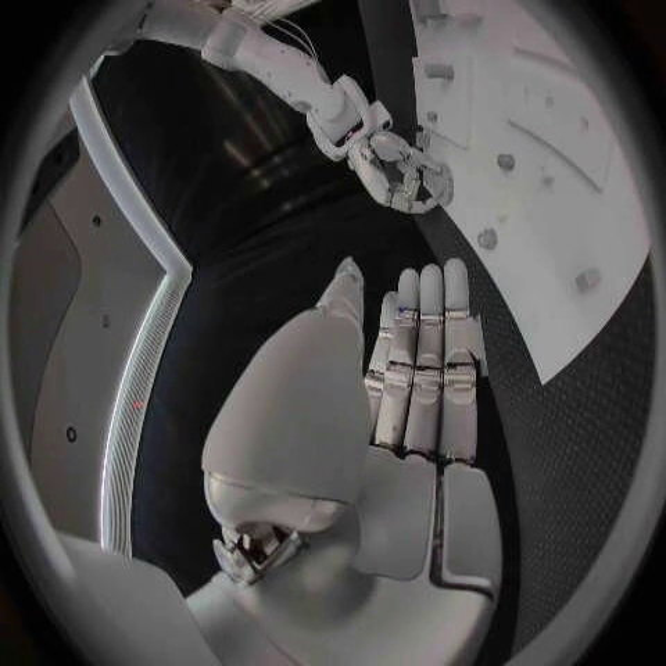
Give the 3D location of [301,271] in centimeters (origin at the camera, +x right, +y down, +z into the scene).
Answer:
(-20.2, -29.6, 107.9)

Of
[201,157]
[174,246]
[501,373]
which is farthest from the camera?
[174,246]

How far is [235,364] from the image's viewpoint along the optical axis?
96.7 cm

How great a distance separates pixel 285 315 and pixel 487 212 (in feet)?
3.045

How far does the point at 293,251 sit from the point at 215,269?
0.831 meters

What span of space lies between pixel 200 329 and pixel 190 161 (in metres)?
1.011

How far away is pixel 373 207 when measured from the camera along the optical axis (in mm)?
1130

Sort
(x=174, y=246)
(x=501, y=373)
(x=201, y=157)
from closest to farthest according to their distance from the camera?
(x=501, y=373) → (x=201, y=157) → (x=174, y=246)

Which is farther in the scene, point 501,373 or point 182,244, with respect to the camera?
point 182,244

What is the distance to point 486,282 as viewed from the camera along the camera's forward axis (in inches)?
8.42

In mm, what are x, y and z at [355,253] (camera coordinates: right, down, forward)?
(109, -358, 1008)

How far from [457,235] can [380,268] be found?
66.9cm

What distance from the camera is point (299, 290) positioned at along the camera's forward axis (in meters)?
1.028

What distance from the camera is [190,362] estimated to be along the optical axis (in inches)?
43.16

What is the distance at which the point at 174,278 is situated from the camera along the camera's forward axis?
4.329 ft

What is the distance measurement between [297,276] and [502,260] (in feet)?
3.343

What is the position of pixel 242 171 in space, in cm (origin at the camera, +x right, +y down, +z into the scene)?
(-66.7, -92.6, 105.6)

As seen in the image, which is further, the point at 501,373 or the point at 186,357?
the point at 186,357

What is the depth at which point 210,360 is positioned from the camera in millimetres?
1042

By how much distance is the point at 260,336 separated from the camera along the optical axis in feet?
3.230

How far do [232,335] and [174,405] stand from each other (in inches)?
23.95

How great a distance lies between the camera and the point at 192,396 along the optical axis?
3.195ft

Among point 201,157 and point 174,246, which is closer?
point 201,157
